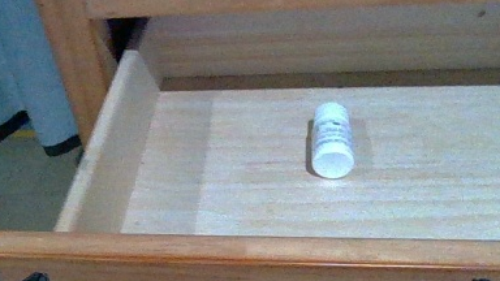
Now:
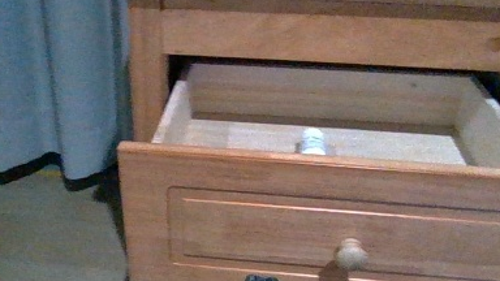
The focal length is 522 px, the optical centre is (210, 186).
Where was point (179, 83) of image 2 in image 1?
[127, 56]
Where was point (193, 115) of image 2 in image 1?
[162, 84]
